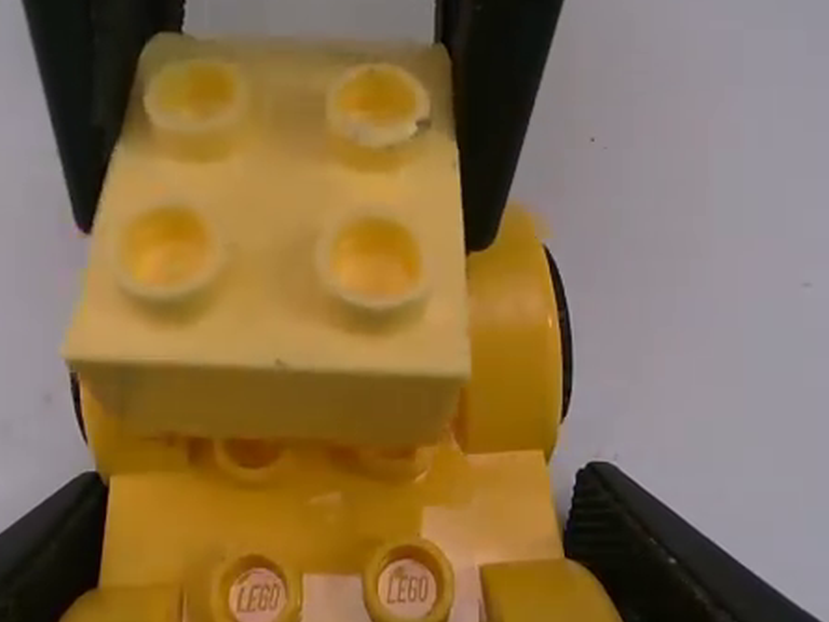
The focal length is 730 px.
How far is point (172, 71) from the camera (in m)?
0.071
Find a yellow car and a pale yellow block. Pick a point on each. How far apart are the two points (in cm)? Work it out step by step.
Yellow car: at (513, 349), depth ≈ 8.3 cm
Pale yellow block: at (271, 257), depth ≈ 6.4 cm
Offset across the image ≈ 2.8 cm
Depth offset = 8.3 − 6.4 = 1.9 cm
Straight-line distance = √(offset across the image² + depth offset²) = √(2.8² + 1.9²) = 3.4 cm
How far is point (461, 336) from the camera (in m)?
0.060
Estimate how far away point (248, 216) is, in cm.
6.6
